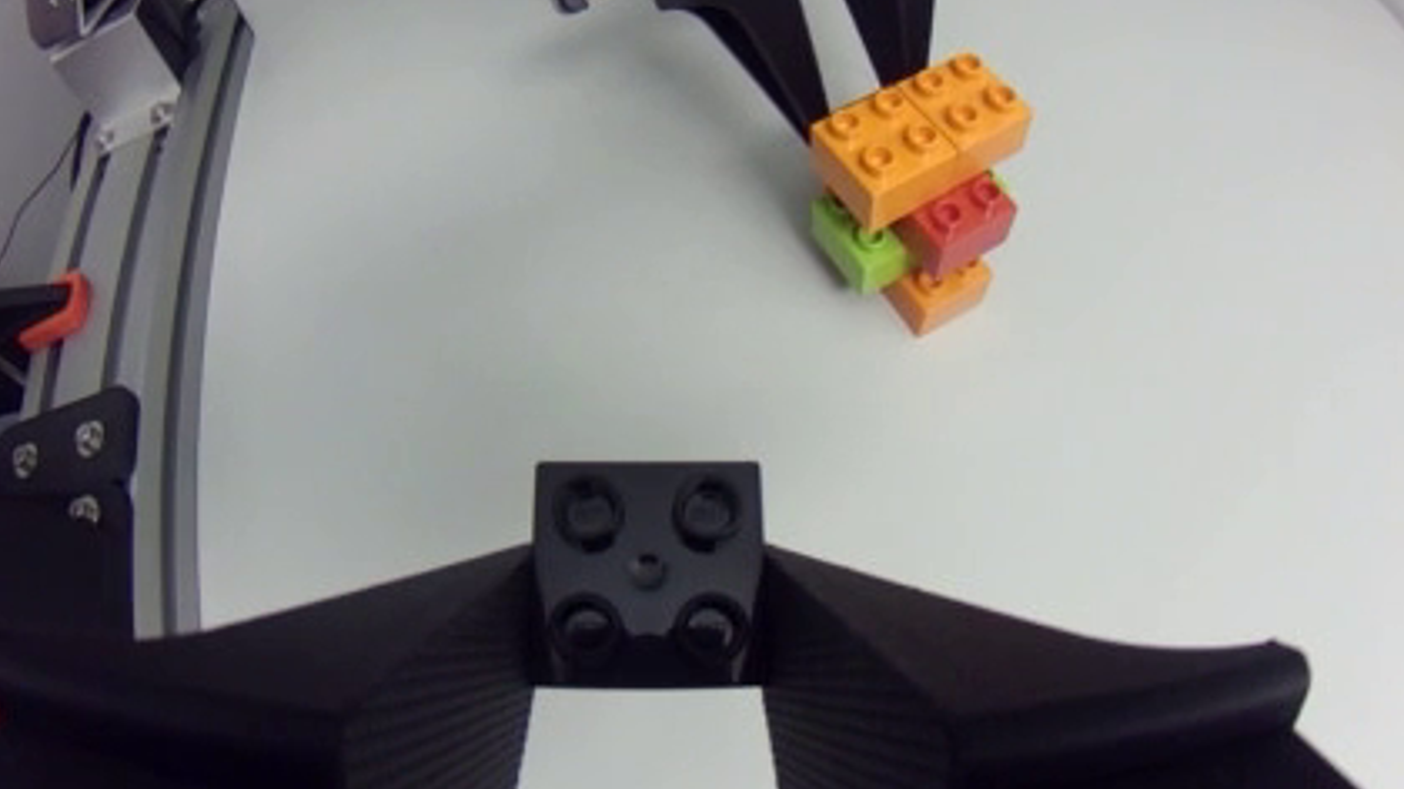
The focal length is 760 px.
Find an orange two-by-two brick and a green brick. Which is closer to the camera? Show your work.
Orange two-by-two brick: pixel (937, 128), depth ≈ 20.6 cm
Green brick: pixel (870, 255), depth ≈ 23.6 cm
Depths: 20.6 < 23.6
Closer to the camera: orange two-by-two brick
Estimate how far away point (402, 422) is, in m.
0.262
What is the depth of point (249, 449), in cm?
26.2
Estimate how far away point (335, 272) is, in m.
0.298
